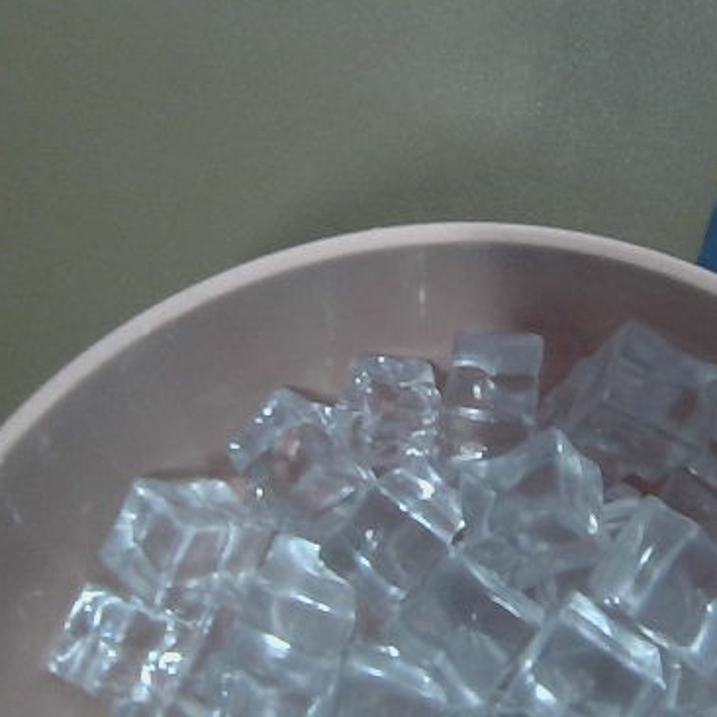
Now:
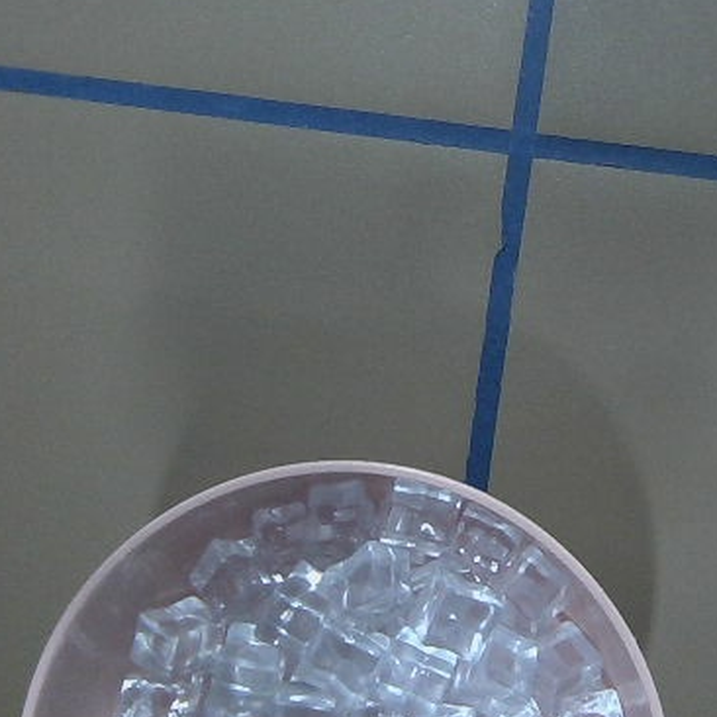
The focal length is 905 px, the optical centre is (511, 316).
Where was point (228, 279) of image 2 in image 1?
[358, 44]
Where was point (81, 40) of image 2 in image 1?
out of view
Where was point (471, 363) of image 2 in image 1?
[691, 233]
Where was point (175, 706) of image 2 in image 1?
[156, 655]
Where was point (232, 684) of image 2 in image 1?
[263, 634]
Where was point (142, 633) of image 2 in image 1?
[130, 514]
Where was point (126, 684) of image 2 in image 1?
[83, 597]
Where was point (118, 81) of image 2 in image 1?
out of view
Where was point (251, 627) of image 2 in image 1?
[312, 548]
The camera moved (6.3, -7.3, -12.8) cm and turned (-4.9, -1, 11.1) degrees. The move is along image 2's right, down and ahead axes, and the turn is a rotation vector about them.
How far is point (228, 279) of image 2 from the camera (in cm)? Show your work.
Same point in image 1: (358, 44)
Lens distortion: small
Corrected for the turn = (358, 44) rotated by (4.9, 1, -11.1) degrees = (312, -7)
Disparity in y = -7 - 279 = -286 px
Pixels from centre = -7 - 316 = -323 px
Depth = (focal length × move down - pixels from centre × move ahead) / disparity = (905 × (-7.3) - (-323) × (-12.8)) / (-286) = (-6606.5 - 4134.4) / (-286) = -10740.9 / (-286) = 37.6 cm
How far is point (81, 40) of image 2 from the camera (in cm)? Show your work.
Same point in image 1: out of view, so can't triangulate
Depth ≈ 37.9 cm
